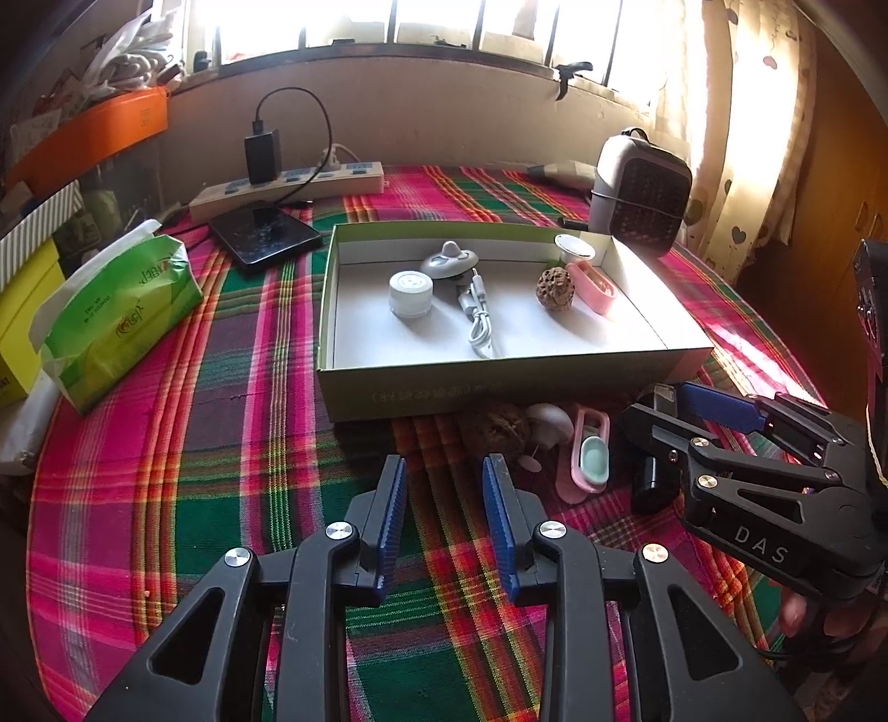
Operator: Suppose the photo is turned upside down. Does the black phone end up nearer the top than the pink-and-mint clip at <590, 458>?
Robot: no
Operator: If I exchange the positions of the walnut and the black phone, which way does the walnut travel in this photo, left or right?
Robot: left
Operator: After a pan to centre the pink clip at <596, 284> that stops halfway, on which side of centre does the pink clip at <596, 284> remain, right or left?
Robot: right
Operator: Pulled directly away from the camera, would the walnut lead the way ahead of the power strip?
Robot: no
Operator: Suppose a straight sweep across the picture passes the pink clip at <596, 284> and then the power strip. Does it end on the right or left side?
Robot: left
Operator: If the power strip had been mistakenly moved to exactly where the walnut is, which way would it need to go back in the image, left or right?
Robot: left
